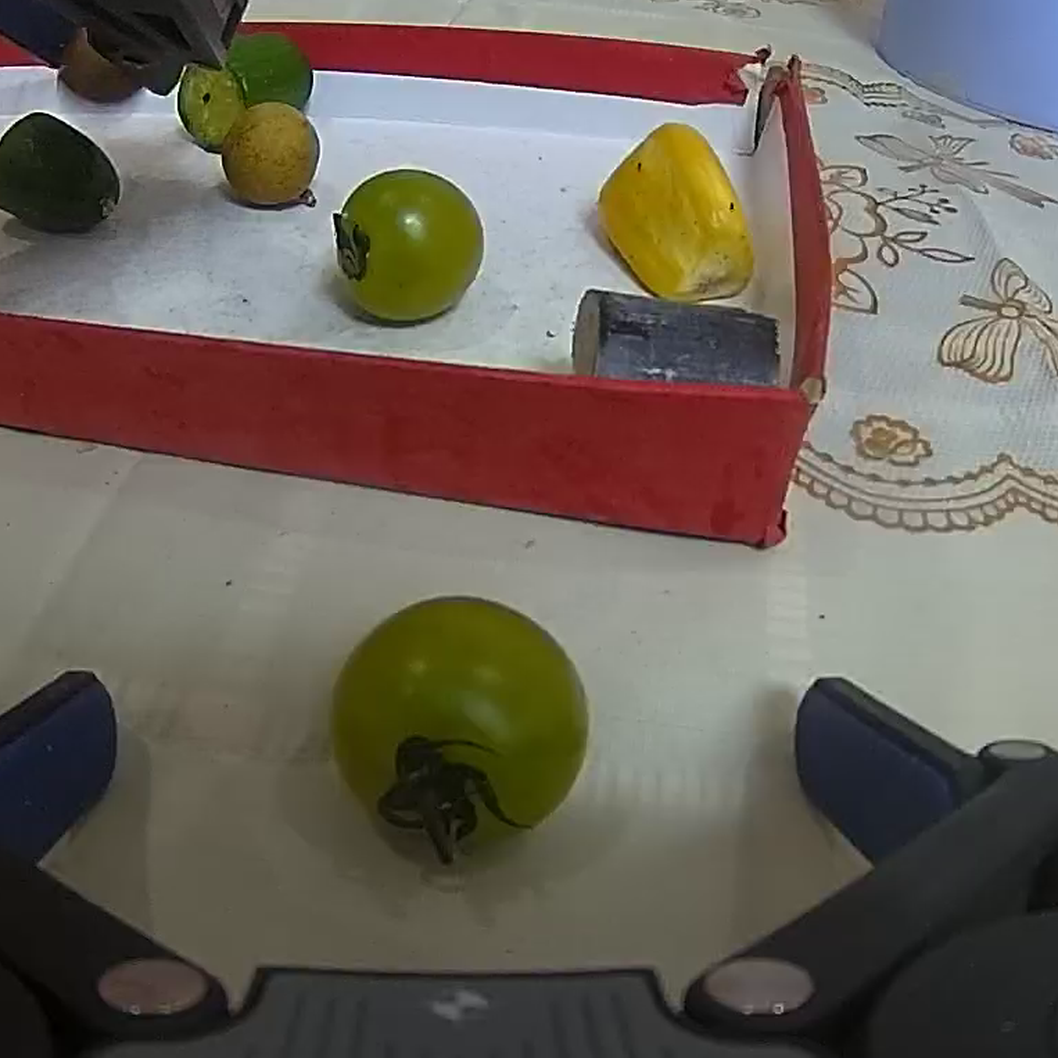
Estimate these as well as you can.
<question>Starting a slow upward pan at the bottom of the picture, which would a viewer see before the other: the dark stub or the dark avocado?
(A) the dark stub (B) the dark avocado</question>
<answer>(A)</answer>
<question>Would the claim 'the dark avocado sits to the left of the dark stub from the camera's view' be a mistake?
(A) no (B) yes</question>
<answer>(A)</answer>
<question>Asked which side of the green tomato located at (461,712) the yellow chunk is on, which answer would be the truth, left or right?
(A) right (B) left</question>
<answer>(A)</answer>
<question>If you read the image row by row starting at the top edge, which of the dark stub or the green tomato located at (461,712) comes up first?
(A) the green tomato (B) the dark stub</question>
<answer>(B)</answer>
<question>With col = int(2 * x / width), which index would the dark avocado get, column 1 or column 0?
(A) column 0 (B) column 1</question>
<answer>(A)</answer>
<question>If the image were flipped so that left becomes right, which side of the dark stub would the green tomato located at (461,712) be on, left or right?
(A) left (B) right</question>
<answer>(B)</answer>
